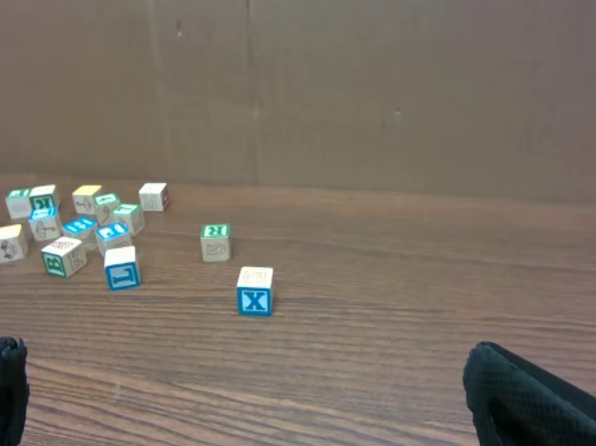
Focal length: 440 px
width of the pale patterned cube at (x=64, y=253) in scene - 4cm.
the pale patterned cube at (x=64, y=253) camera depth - 45cm.
